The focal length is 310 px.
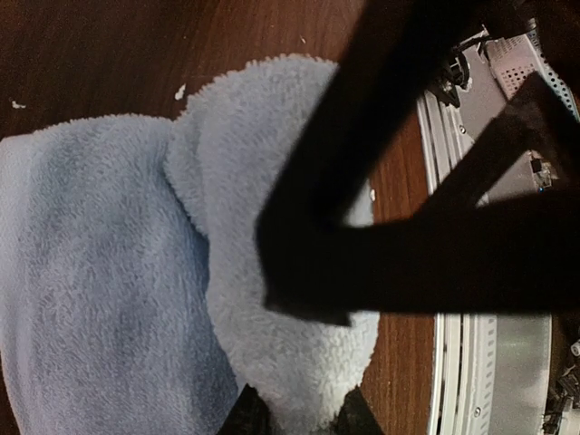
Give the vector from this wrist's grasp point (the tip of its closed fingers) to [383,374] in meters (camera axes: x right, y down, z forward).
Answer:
(0.047, 0.030, 0.060)

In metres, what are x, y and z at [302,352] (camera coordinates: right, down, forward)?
(0.001, 0.030, 0.069)

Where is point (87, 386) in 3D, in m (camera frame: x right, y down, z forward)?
(-0.064, 0.049, 0.069)

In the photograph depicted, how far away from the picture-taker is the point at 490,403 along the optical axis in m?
0.237

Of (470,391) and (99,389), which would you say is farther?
(470,391)

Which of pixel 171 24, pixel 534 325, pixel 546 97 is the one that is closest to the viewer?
pixel 546 97

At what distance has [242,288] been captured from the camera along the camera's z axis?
70mm

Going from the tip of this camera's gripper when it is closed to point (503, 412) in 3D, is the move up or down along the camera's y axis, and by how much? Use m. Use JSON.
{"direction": "down", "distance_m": 0.170}

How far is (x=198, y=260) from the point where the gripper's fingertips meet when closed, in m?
0.053

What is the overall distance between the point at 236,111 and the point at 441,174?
0.215 metres

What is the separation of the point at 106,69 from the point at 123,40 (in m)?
0.018

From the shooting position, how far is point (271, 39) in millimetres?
148

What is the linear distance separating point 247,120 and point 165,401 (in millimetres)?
90

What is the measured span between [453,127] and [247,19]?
22.1 centimetres

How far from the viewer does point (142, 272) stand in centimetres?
8.4

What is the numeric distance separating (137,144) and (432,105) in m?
0.258

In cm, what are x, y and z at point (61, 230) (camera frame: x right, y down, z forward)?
(-7.0, 0.1, 7.2)

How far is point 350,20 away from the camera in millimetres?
202

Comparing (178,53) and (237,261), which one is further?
(178,53)

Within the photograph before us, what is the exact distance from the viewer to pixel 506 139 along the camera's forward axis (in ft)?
0.236

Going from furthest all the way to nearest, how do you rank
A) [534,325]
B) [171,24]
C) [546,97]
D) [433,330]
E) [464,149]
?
[534,325], [464,149], [433,330], [171,24], [546,97]

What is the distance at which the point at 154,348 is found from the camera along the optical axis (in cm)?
8.4

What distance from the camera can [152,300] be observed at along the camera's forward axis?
0.085 metres

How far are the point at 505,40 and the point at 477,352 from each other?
556 millimetres

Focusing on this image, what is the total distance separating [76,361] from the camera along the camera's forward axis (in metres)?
0.069

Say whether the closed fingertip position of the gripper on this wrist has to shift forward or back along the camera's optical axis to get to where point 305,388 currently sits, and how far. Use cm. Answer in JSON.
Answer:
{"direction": "back", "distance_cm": 2.5}

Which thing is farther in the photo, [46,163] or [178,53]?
[178,53]
